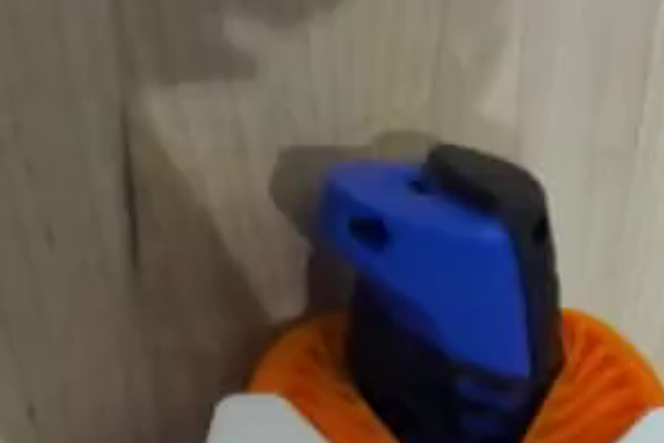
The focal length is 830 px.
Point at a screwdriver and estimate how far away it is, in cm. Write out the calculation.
Pixel: (441, 333)
Opposite edges: (358, 388), (557, 350)
Size in the image = sqrt((557 - 358)^2 + (388 - 350)^2) = 203 px
True size ≈ 4.2 cm
Distance from the camera = focal length * true size / size in the image = 830 * 4.2 / 203 = 17.2 cm
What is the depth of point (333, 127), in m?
0.17
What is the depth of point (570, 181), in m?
0.22
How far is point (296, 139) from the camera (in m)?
0.17
